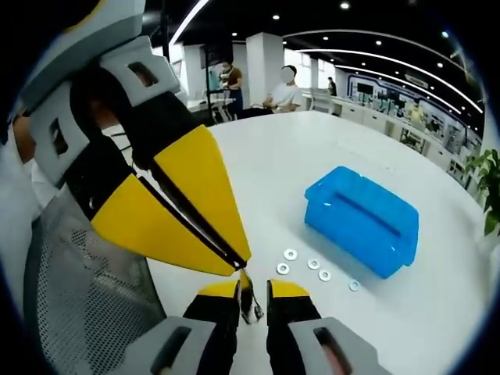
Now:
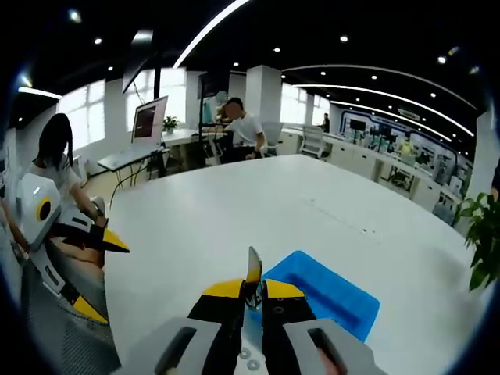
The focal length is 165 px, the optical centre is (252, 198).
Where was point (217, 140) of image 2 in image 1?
[226, 106]
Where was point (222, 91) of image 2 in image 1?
[225, 60]
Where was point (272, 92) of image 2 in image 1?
[274, 58]
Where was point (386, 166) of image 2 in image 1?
[396, 128]
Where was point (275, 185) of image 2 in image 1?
[297, 131]
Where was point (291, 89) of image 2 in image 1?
[293, 54]
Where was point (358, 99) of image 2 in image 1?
[363, 64]
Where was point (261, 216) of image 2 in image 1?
[292, 152]
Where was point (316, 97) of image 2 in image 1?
[320, 61]
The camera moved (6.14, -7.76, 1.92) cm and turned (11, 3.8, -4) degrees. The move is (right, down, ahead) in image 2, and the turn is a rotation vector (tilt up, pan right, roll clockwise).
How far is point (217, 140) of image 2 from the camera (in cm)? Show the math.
Same point in image 1: (226, 106)
Lens distortion: too large to triangulate
Depth ≈ 215.0 cm
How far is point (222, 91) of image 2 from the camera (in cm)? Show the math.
Same point in image 1: (225, 60)
Lens distortion: too large to triangulate
Depth ≈ 149.3 cm
